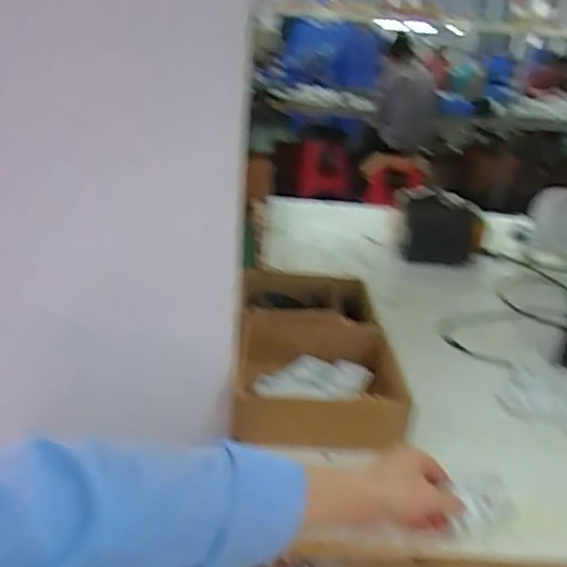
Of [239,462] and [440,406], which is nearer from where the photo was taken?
[239,462]

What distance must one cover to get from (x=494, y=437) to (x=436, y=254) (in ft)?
1.934

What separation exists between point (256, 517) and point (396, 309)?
0.672m

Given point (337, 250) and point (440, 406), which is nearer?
point (440, 406)

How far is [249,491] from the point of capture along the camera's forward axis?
1.491 feet

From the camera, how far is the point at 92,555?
14.76 inches

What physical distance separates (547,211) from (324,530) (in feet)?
3.737

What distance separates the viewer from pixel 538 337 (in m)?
1.025

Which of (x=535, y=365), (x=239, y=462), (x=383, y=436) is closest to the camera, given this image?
(x=239, y=462)

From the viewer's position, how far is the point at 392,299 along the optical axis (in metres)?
1.091

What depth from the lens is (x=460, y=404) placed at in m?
0.812

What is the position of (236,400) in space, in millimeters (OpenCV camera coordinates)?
(-52, 130, 687)

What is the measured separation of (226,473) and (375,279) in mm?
769

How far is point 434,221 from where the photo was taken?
1.250m

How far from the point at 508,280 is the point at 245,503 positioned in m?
0.945

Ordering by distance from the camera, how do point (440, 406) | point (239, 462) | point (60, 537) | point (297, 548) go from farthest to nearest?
point (440, 406) > point (297, 548) > point (239, 462) > point (60, 537)

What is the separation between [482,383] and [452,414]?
0.101m

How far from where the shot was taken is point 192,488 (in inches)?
17.25

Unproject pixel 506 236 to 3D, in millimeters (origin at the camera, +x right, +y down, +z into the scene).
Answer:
(529, -112, 1449)

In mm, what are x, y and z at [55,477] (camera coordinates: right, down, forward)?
(-138, 117, 377)

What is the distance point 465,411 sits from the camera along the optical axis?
798 mm

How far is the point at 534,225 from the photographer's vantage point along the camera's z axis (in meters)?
1.512

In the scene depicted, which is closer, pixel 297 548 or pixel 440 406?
pixel 297 548
